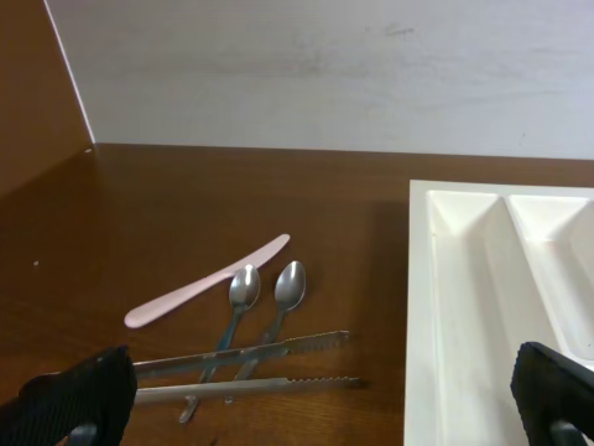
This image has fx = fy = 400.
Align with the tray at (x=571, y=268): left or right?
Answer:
Right
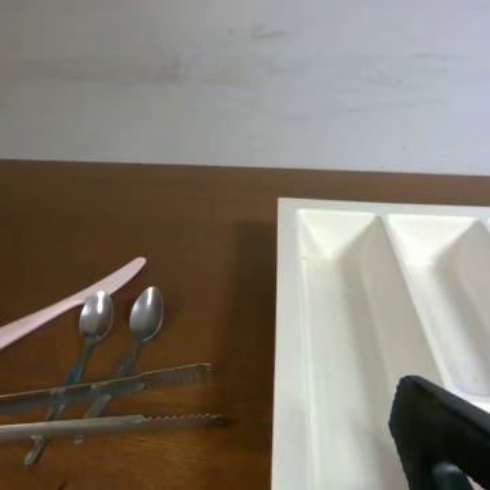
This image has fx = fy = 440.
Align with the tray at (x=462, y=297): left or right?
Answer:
Right
